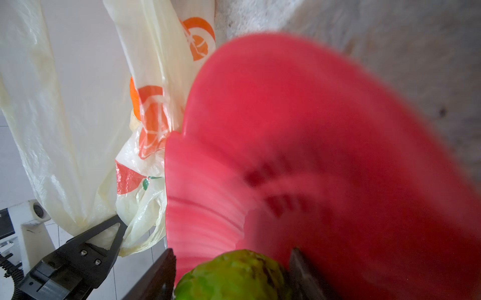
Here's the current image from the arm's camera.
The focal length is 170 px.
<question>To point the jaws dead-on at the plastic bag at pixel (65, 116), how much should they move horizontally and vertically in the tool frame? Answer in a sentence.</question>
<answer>It's 0.210 meters to the left and 0.038 meters up in the gripper's frame.</answer>
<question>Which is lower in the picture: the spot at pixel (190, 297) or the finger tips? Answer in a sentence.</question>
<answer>In the picture, the spot at pixel (190, 297) appears lower than the finger tips.</answer>
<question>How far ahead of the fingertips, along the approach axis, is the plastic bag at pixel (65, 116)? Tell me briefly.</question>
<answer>Something like 0.144 meters.</answer>
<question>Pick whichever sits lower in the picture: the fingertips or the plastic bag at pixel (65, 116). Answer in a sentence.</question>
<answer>The fingertips are lower in the picture.</answer>
